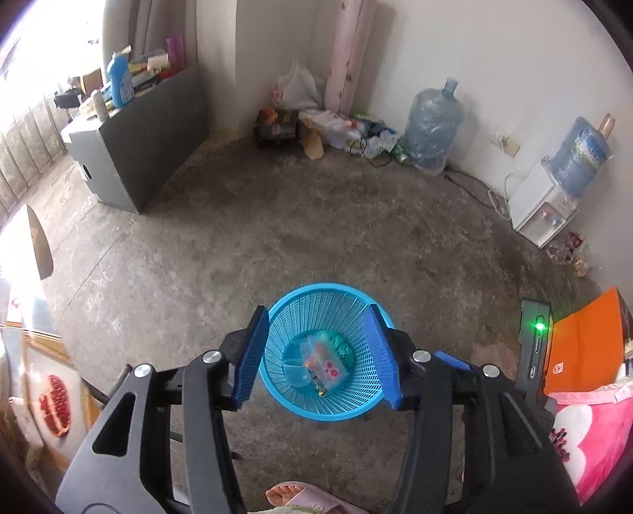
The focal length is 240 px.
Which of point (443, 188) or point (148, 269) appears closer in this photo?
point (148, 269)

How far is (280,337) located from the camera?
1.591ft

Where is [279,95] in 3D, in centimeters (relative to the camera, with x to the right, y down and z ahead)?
(-19.1, -77.2, 101.5)

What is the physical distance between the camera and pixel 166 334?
54.6 centimetres

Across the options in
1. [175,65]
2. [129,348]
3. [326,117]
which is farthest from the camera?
[326,117]

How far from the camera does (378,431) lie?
477 millimetres

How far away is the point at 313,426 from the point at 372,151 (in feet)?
3.457

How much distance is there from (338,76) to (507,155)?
39.19 inches

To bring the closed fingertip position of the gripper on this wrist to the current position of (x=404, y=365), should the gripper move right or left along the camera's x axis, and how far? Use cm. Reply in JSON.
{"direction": "right", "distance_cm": 3.0}

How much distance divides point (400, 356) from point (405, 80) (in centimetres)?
135.2

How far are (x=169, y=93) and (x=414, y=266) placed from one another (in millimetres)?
1091

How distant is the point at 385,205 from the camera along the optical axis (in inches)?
35.43

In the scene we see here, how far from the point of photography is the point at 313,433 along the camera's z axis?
467 mm

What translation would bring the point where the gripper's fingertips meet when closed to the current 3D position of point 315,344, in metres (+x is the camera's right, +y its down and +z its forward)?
(-0.004, 0.183, 0.414)

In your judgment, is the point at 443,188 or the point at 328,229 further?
the point at 443,188

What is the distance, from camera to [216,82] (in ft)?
2.764

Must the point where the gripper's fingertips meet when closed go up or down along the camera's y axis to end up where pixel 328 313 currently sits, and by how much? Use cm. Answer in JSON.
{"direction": "down", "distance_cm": 10.0}

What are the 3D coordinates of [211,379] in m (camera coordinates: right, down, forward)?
(-0.035, 0.041, 0.066)

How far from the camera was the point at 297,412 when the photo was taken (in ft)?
1.078

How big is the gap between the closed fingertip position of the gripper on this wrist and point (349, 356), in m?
0.464

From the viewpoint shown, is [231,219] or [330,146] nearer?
[231,219]

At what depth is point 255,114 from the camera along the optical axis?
1.040 meters

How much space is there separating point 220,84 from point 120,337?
1075mm

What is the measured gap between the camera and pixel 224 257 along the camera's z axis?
0.696m

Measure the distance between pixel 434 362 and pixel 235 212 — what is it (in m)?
0.812

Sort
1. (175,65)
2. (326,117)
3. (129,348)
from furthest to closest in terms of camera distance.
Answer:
1. (326,117)
2. (175,65)
3. (129,348)

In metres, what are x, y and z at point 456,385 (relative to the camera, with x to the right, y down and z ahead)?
(0.045, 0.044, 0.062)
